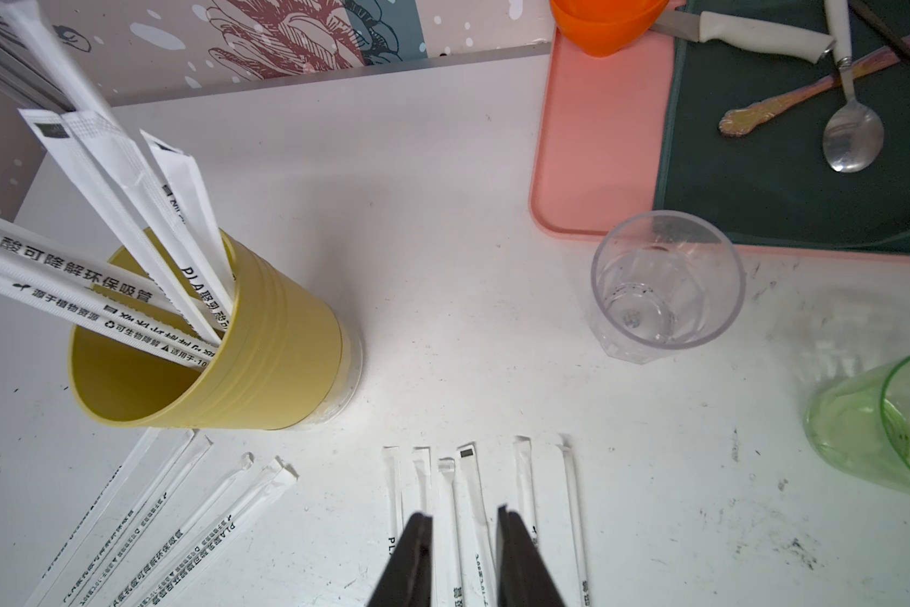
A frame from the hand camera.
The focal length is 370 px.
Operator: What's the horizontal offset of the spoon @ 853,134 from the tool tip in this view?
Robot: 31.4cm to the right
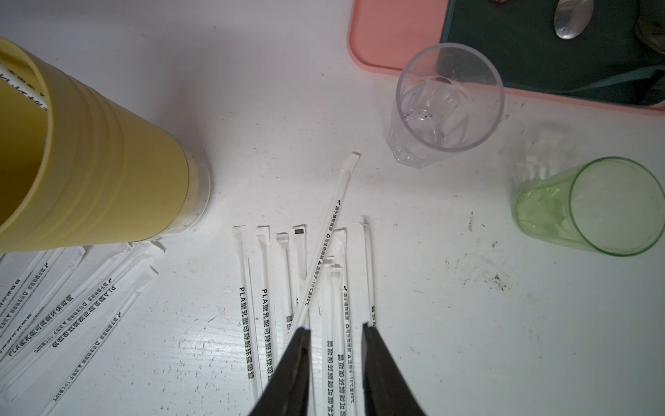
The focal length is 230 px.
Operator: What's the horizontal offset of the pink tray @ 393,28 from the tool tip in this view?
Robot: 7.0cm to the right
